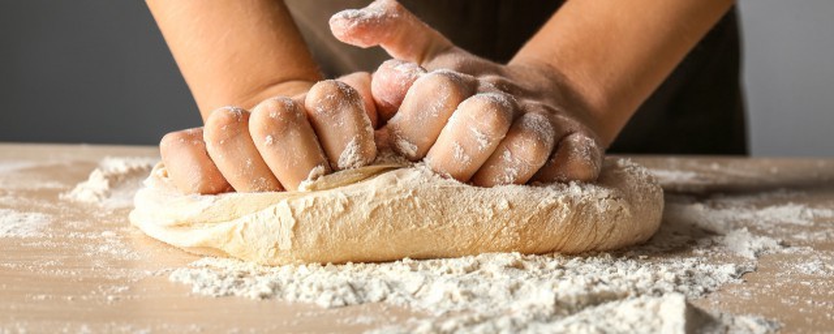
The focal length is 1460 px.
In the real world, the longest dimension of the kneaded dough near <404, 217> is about 23 cm.
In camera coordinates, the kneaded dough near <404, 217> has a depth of 61 cm.
